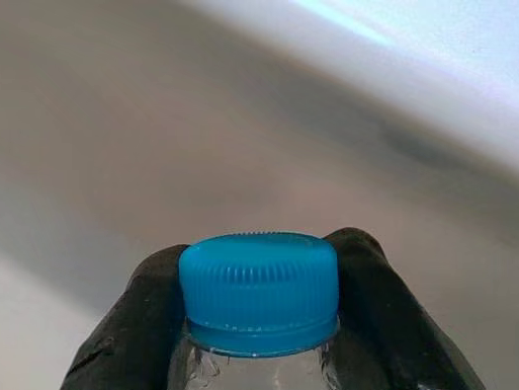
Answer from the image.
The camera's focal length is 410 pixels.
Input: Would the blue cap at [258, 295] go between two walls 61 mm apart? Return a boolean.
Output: true
